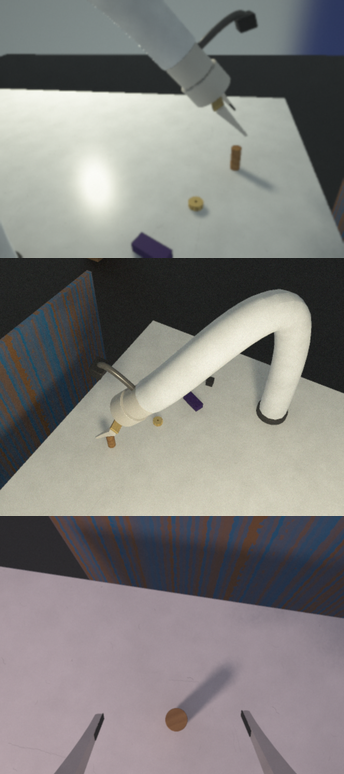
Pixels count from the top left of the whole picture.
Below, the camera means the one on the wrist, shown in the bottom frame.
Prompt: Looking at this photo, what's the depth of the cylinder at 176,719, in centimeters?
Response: approximately 23.1 cm

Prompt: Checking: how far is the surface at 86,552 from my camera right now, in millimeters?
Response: approximately 736 mm

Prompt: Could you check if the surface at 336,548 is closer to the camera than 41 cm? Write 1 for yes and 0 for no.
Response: 0

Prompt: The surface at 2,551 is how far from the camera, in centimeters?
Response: approximately 145.6 cm

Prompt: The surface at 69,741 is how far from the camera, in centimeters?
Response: approximately 28.0 cm

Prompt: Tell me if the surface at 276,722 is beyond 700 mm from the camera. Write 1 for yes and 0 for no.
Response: 0

